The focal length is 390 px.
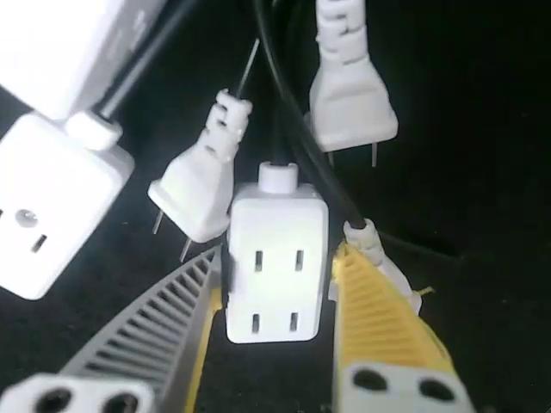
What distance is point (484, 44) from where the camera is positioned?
0.11 metres

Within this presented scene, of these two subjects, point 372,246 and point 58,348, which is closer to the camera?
point 372,246

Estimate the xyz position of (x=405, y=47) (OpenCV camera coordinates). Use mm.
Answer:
(40, -43, 111)

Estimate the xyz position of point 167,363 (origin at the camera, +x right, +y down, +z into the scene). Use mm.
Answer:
(-20, 34, 81)

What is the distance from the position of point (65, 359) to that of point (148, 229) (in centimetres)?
7.1

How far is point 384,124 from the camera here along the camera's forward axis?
0.10m

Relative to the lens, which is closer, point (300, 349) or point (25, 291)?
point (25, 291)

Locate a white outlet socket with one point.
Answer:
[275, 284]

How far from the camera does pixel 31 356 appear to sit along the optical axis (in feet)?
0.52

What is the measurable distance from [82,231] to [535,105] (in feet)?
0.46

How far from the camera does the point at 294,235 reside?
0.12 metres

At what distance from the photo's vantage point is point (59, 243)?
116 mm

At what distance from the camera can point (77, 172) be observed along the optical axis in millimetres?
107

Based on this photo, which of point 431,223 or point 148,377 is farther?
point 431,223

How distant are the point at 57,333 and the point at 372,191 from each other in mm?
130

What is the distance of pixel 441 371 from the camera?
75mm

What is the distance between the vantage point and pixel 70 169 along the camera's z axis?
0.11 m

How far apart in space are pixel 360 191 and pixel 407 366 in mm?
63
